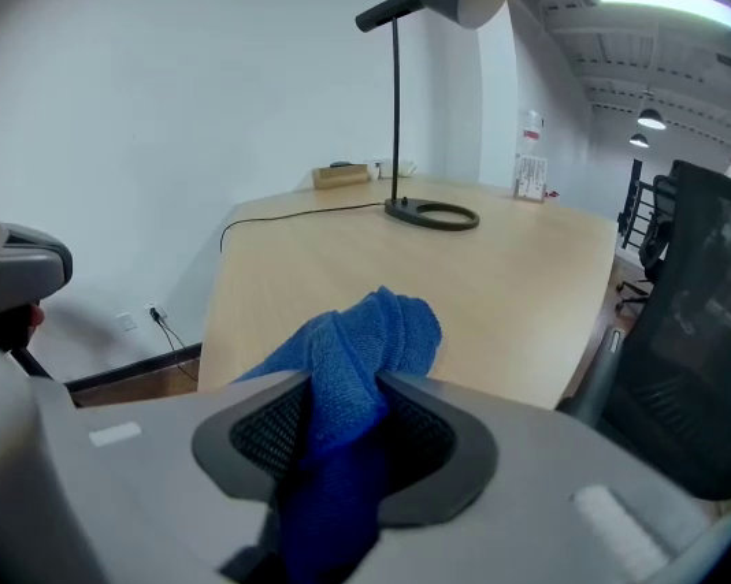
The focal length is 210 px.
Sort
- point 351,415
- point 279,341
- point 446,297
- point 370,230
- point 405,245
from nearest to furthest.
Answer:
point 351,415
point 279,341
point 446,297
point 405,245
point 370,230

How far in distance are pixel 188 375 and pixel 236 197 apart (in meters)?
1.026

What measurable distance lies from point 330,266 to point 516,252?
0.911 ft

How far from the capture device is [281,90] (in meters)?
0.570

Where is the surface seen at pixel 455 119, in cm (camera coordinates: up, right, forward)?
(101.9, 56.7, 95.2)

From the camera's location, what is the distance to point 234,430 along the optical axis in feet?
0.165

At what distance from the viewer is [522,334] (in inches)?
6.29

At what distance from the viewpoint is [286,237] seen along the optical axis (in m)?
0.359

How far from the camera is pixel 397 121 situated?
0.335 m

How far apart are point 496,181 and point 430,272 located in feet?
4.597

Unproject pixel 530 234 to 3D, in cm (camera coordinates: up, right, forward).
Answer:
(10.0, 31.4, 32.7)

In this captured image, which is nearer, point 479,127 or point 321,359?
point 321,359

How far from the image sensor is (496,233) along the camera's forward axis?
33.6 centimetres

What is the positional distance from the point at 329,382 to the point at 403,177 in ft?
3.594

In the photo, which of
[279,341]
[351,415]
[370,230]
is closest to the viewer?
[351,415]

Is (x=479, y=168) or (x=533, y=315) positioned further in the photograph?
(x=479, y=168)

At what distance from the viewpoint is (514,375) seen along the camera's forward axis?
0.428 feet

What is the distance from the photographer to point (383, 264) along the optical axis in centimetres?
26.4

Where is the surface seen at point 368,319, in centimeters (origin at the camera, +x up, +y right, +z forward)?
(-1.6, 0.2, 12.1)

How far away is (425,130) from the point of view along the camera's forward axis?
0.989m

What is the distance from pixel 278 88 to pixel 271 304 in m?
0.942

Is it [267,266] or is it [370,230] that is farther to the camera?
[370,230]

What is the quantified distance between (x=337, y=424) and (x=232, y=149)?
0.969 m
